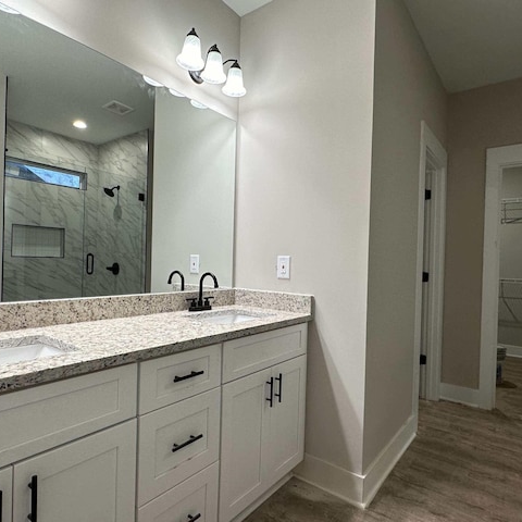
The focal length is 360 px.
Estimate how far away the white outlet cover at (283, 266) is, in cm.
204.3
